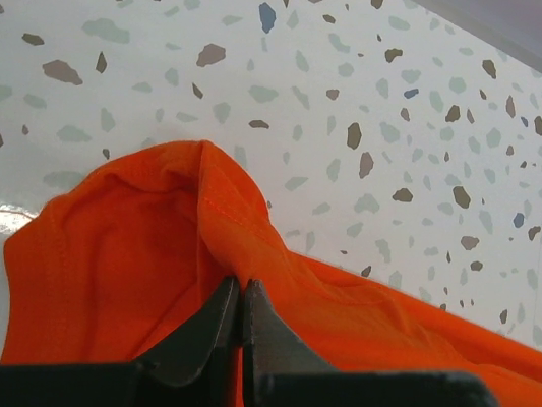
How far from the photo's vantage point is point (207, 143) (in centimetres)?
22.9

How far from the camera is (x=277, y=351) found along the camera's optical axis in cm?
8.0

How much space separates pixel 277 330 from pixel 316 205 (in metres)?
0.187

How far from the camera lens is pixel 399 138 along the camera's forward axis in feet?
1.023

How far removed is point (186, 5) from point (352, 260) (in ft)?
0.665

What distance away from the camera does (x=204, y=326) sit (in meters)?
0.095

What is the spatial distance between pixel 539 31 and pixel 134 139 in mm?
382

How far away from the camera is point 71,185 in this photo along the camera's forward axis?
21.7 cm

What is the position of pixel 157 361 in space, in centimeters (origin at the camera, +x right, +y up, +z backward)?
(-2.2, -3.0, -7.3)

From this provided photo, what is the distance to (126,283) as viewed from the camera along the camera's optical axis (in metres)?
0.217

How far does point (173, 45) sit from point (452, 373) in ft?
0.842

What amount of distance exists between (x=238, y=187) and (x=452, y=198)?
189 millimetres

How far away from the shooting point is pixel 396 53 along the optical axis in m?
0.322

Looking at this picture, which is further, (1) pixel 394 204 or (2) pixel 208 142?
(1) pixel 394 204

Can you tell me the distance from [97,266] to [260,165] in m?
0.117

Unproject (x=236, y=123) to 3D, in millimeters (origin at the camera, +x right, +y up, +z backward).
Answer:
(-23, 52, -260)

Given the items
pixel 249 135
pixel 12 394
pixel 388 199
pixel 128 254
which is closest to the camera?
pixel 12 394

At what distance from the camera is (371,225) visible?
0.291 m

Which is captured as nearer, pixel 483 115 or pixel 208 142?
pixel 208 142

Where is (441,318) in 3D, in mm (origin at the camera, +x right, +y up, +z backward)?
(126, -85, -290)

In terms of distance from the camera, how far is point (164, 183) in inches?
8.81

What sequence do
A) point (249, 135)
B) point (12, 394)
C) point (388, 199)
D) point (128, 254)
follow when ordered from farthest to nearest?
point (388, 199) → point (249, 135) → point (128, 254) → point (12, 394)
